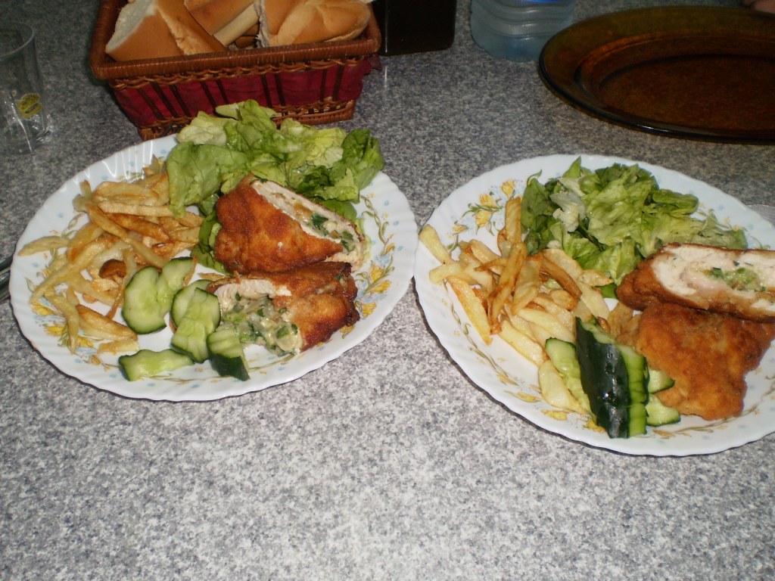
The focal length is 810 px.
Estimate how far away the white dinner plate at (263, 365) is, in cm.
51.2
